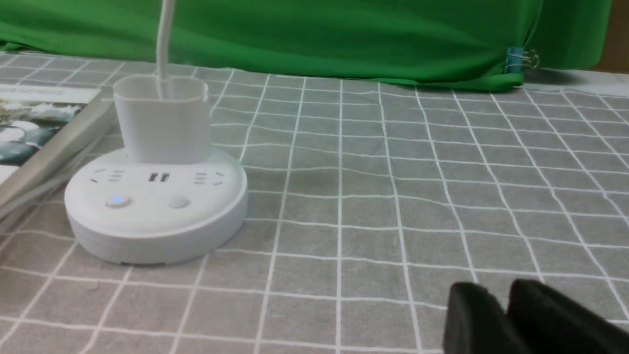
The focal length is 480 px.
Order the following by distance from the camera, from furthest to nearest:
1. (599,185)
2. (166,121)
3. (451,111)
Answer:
(451,111) → (599,185) → (166,121)

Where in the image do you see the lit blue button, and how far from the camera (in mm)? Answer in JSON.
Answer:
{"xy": [118, 201], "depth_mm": 341}

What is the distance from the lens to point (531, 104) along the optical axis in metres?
0.627

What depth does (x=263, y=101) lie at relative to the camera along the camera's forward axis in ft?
1.914

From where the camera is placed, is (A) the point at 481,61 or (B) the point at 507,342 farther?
(A) the point at 481,61

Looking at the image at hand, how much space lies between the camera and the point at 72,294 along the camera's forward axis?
1.008 ft

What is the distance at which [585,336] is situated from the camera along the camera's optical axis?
92 mm

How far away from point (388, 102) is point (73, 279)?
0.412 metres

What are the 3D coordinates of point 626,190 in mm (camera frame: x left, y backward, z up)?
(-300, -469, -13)

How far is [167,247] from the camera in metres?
0.328

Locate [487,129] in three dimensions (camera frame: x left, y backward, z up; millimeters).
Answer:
(-198, -558, 54)

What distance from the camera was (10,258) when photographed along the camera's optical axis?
329 mm

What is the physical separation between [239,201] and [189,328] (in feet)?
0.344

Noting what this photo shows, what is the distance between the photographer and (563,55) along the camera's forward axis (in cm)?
64.6

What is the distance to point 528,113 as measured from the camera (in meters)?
0.604

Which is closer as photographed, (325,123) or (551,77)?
(325,123)

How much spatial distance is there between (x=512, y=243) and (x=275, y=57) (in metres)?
0.412
